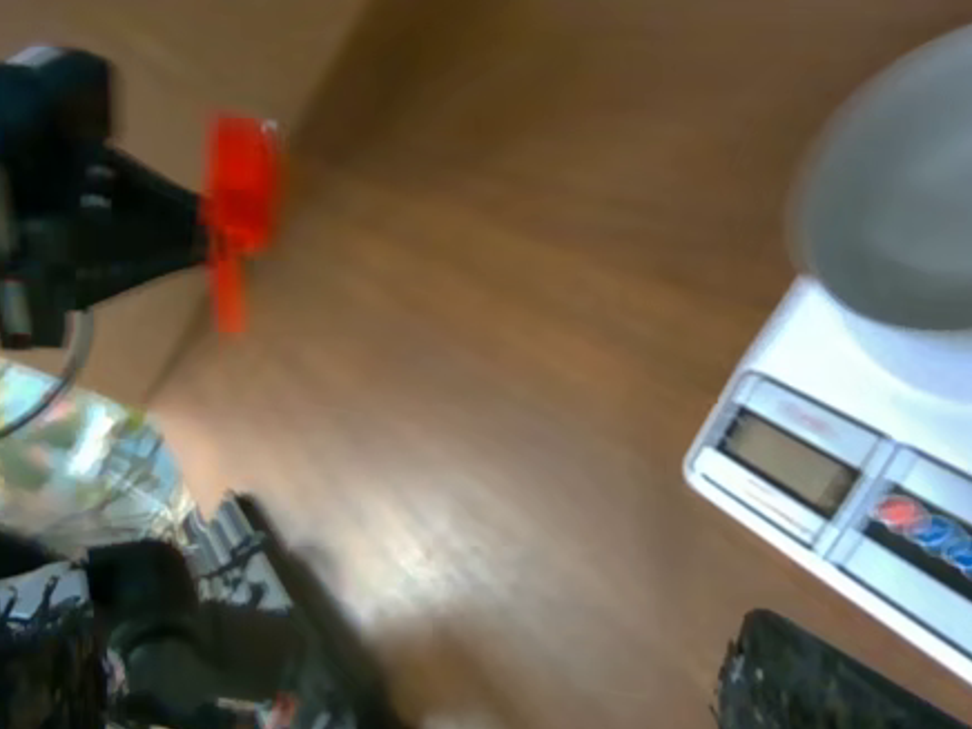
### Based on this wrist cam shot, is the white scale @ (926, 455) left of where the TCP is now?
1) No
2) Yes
1)

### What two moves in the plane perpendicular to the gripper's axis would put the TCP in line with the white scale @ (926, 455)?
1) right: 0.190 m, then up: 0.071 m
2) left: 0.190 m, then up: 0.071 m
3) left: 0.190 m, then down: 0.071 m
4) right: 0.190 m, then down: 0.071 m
4)

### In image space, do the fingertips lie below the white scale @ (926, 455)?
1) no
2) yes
2)

